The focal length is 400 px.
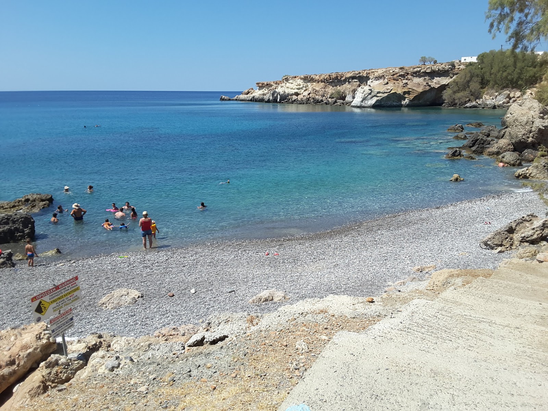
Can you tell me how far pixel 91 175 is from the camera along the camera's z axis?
32.2m

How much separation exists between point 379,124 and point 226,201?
48463mm

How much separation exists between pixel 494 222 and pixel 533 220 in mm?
3747

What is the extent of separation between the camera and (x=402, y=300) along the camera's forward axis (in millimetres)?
9648

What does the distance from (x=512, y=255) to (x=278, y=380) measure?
1061cm

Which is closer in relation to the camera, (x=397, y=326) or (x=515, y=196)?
(x=397, y=326)

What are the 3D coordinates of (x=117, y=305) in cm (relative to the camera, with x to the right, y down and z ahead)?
(-458, 293, 1171)

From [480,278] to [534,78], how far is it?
8117cm

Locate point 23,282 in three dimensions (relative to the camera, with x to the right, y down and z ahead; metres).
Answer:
(-8.91, 2.73, 14.18)

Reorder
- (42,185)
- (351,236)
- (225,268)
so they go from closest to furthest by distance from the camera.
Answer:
(225,268), (351,236), (42,185)

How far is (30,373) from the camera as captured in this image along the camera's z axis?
7344 millimetres

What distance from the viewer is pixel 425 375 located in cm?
609

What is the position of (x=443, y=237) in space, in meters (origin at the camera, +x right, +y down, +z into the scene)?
(7.04, 1.35, 16.64)

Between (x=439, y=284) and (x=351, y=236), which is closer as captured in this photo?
(x=439, y=284)

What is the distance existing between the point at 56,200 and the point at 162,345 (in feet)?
68.6

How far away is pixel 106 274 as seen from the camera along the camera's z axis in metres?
14.5

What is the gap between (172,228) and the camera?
782 inches

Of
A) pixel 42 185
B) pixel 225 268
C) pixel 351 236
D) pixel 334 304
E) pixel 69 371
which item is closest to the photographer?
pixel 69 371

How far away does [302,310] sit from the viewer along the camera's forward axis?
920cm

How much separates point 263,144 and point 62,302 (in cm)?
4108

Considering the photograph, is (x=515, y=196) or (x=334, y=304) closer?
(x=334, y=304)

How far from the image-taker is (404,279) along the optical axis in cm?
1231

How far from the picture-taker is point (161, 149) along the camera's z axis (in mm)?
44938
